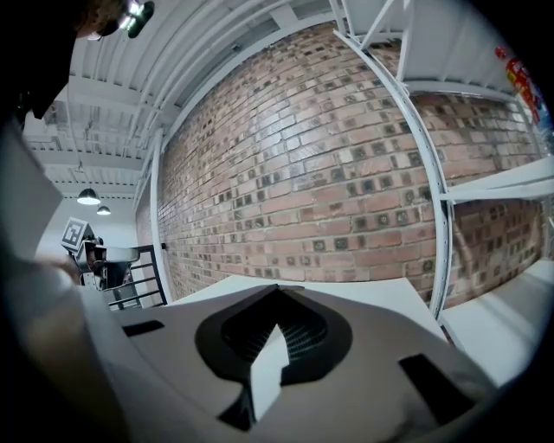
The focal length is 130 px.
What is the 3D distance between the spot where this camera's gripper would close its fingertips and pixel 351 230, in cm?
40.8

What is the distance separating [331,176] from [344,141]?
147 millimetres

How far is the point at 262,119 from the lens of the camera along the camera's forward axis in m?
0.580

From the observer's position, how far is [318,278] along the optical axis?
18.81 inches

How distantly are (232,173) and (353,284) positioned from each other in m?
0.774

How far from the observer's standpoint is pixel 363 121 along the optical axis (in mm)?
365

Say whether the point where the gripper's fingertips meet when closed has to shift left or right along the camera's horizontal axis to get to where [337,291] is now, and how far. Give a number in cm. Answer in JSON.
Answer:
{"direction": "right", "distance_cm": 20.5}

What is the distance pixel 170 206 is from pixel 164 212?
29.4 centimetres

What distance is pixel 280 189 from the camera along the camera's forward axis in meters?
0.548

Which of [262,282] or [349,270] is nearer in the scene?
[349,270]

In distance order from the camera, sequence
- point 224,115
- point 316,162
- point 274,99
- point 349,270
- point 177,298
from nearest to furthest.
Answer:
point 349,270 → point 316,162 → point 274,99 → point 224,115 → point 177,298

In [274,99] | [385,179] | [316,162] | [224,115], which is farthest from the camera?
[224,115]

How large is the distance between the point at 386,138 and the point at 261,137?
21.23 inches

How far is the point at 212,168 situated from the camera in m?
0.788

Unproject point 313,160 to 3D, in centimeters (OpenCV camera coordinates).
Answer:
(13.9, -22.8, 47.0)

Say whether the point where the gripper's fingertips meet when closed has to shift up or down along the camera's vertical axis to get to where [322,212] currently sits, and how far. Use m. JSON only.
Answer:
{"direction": "up", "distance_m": 0.079}

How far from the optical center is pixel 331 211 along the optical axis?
0.449m

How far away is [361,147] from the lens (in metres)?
0.382

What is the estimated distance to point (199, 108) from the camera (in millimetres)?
935

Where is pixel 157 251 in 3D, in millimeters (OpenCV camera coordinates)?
(-1432, 383, 1210)

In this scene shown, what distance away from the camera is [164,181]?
137.9 cm

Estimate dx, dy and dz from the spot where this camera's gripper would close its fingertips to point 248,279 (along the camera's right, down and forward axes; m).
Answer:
(-0.139, 0.252, 0.507)

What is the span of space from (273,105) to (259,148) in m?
0.252

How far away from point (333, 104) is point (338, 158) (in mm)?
255

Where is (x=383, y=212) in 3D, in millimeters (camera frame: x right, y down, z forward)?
(348, -23, 364)

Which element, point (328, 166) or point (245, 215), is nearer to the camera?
point (328, 166)

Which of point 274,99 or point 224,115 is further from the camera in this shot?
point 224,115
